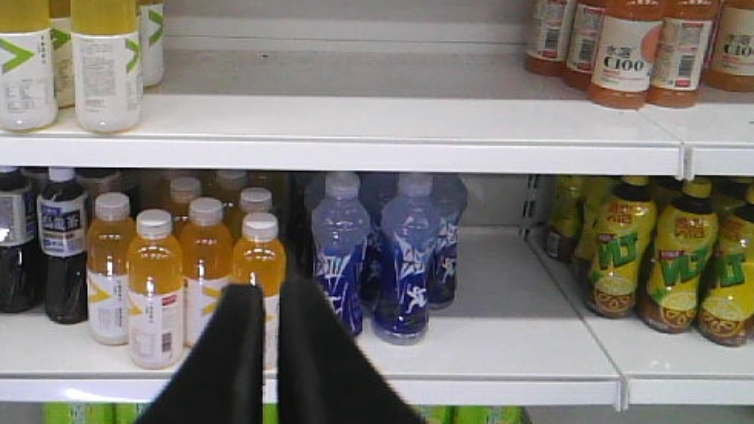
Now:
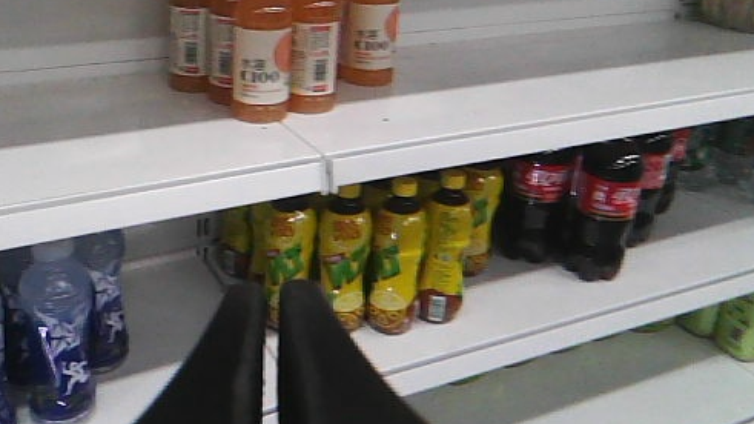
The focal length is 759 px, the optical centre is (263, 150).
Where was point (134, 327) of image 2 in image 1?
[460, 279]
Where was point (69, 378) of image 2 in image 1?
[411, 299]
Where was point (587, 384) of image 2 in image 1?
out of view
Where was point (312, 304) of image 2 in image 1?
on the gripper
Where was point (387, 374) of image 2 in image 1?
[712, 373]
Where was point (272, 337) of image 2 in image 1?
[591, 318]
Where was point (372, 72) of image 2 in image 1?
[738, 78]
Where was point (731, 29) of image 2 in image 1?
out of view
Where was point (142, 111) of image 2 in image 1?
[500, 85]
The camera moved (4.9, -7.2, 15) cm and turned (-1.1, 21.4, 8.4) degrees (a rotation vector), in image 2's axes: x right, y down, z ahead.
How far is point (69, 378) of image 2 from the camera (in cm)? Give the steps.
Match in image 1: (411, 299)
Lens distortion: small
Without the rotation = (411, 299) rotated by (1.1, -21.4, -8.4) degrees = (144, 281)
Disparity in y = 281 - 378 = -97 px
Pixels from centre = 281 - 150 = 131 px
Depth = (focal length * move down - pixels from centre * move ahead) / disparity = (759 * (-7.2) - 131 * 15) / (-97) = (-5464.8 - 1965) / (-97) = -7429.8 / (-97) = 76.6 cm
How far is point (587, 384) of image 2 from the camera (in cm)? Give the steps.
Match in image 1: out of view, so can't triangulate
Estimated depth ≈ 127.3 cm
